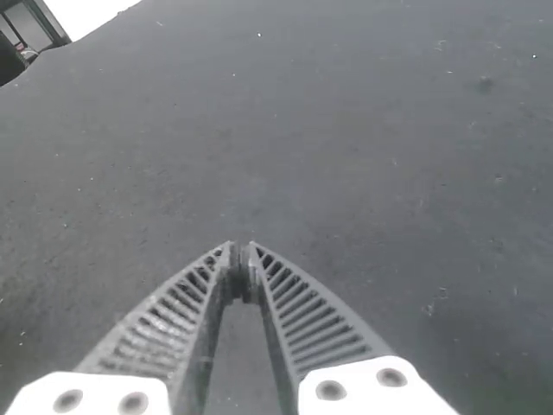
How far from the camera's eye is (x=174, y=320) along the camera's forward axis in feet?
0.323

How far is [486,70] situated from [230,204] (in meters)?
0.179

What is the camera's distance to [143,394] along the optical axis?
0.075 m

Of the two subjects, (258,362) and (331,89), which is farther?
(331,89)

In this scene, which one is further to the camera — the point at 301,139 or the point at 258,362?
the point at 301,139

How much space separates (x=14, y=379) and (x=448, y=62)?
0.317 m

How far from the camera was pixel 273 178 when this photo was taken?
0.239 metres

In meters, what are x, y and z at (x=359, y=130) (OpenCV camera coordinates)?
(0.046, -0.048, 0.243)

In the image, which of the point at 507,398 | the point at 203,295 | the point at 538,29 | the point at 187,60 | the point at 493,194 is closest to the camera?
the point at 203,295

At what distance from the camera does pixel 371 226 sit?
0.204 m

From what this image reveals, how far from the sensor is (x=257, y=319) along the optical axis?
0.190 meters

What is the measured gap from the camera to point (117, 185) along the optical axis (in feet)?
0.884

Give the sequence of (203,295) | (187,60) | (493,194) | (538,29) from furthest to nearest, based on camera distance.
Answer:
(187,60) → (538,29) → (493,194) → (203,295)

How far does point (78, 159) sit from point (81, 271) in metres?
0.102

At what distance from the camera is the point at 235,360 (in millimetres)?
182

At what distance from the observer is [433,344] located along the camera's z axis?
6.51 inches

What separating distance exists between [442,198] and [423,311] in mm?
62

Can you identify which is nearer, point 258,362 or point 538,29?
point 258,362

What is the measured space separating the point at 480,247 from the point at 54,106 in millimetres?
354

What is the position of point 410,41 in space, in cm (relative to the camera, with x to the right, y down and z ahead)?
(8.9, -11.7, 27.6)

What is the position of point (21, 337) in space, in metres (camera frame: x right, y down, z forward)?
(-0.149, 0.073, 0.220)

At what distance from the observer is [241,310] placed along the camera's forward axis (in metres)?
0.194

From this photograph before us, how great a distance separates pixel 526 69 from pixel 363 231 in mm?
146
